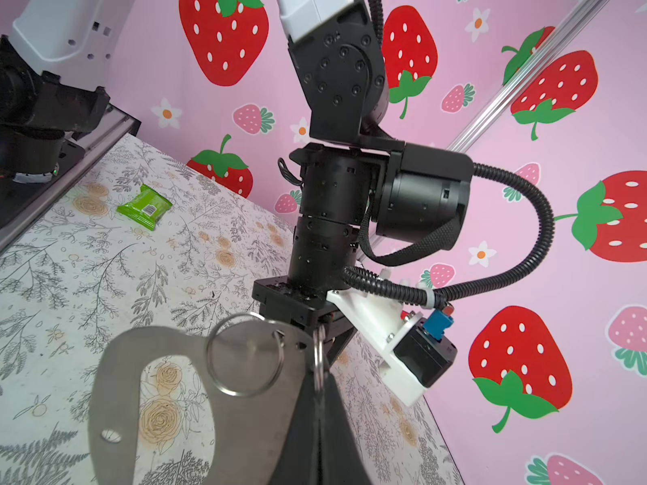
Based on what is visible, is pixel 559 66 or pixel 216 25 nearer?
pixel 216 25

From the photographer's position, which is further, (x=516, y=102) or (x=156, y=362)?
(x=516, y=102)

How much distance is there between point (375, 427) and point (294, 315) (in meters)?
0.35

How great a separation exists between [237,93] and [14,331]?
0.55m

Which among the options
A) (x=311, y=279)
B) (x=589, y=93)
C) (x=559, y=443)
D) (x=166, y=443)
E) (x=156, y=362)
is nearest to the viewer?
(x=311, y=279)

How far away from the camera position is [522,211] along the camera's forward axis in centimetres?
63.7

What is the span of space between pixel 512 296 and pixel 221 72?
77.9cm

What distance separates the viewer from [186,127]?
63.1cm

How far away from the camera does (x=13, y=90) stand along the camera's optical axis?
0.807ft

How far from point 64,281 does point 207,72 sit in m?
0.49

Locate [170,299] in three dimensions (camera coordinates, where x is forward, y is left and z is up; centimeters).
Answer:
(35.9, 20.4, -7.0)

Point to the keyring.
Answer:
[281, 361]

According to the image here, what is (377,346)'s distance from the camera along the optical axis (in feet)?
0.65

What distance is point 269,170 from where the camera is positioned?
2.419 ft

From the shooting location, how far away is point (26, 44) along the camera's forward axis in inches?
9.38

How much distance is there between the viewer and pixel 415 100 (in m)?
0.73

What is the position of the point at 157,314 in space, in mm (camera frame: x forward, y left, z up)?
(332, 204, -82)

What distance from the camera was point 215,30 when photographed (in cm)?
54.6
